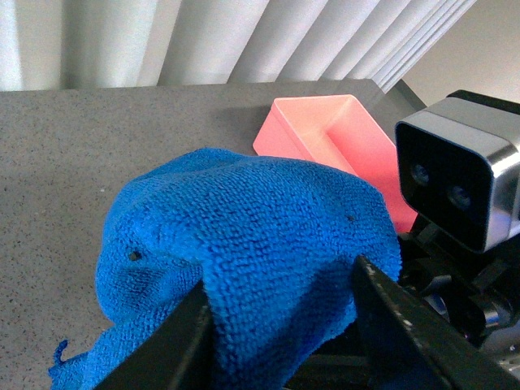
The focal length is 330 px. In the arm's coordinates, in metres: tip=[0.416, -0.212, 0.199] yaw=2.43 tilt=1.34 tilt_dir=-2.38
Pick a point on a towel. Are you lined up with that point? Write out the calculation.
Towel: pixel (244, 220)
Going straight down, the gripper lands at: (288, 268)
Offset right in the image ≈ -0.022 m
Offset up in the image ≈ 0.000 m
Image right, in the arm's axes = (cos(yaw), sin(yaw)) = (cos(2.43), sin(2.43)) = (-0.757, 0.653)
Image up, in the arm's axes = (-sin(yaw), cos(yaw)) = (-0.653, -0.757)
Move = offset right · image right + offset up · image up = -0.022 · (-0.757, 0.653) + 0.000 · (-0.653, -0.757) = (0.017, -0.014) m
Goal = tip + move = (0.416, -0.212) + (0.017, -0.014) = (0.433, -0.226) m
Length of the move = √(0.017² + (-0.014)²) = 0.022 m
Lined up (within 0.02 m)? 0.022 ≥ 0.02, so no
